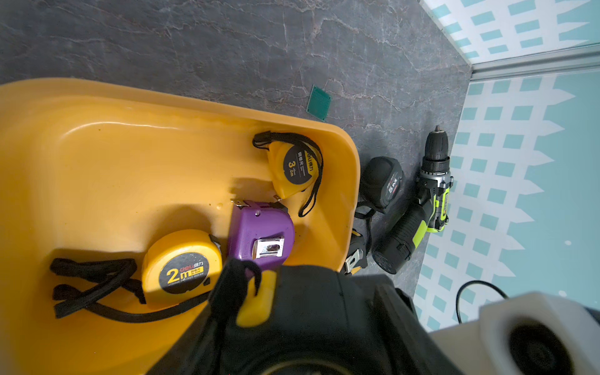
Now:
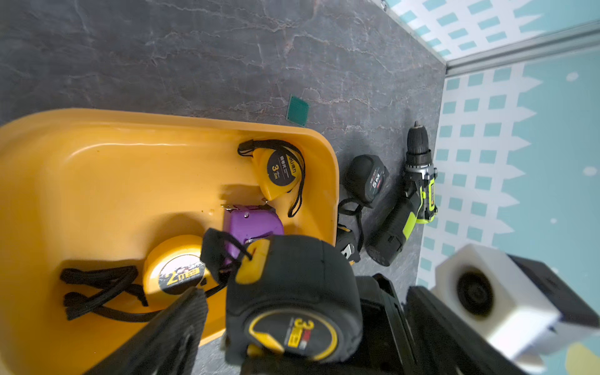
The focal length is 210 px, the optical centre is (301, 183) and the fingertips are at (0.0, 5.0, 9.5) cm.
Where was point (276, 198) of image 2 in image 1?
[289, 196]
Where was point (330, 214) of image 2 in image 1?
[346, 220]
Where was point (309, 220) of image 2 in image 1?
[321, 221]
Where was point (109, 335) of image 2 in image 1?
[103, 335]
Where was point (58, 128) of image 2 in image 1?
[55, 101]
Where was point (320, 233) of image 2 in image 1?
[333, 237]
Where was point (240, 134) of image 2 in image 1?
[258, 124]
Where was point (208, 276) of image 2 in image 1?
[212, 276]
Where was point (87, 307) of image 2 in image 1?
[79, 303]
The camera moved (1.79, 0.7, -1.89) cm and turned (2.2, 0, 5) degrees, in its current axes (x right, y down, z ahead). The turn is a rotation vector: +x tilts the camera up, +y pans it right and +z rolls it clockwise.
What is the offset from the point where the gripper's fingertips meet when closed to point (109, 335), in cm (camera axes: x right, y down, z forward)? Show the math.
Match in image 1: (103, 335)
Lens distortion: small
With the camera's turn undone = (103, 335) rotated by (-2.2, 0, -5) degrees = (112, 365)
Shift in y = 365 - 335 = 30 px
Pixels from centre = 365 - 183 = 182 px
Depth = (focal length × move down - pixels from centre × move ahead) / shift = (210 × 0.7 - 182 × (-1.89)) / 30 = (147 - (-343.98)) / 30 = 490.98 / 30 = 16.4 cm
Right of the camera ≈ -15.1 cm
Down from the camera ≈ 11.2 cm
Offset = (right, down, depth) - fingertips = (-15.1, 11.2, 16.4) - (0.0, 5.0, 9.5) = (-15.1, 6.2, 6.9) cm
If I closed now, would that point be between the fingertips? no
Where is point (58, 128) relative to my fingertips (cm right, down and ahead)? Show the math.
Match in image 1: (55, 101)
Lens distortion: small, but non-square pixels can throw off triangulation
Depth ≈ 11.1 cm
Right of the camera ≈ -12.9 cm
Down from the camera ≈ -2.7 cm
Offset = (right, down, depth) - fingertips = (-12.9, -2.7, 11.1) - (0.0, 5.0, 9.5) = (-12.9, -7.7, 1.6) cm
If I closed now, would that point be between the fingertips? no
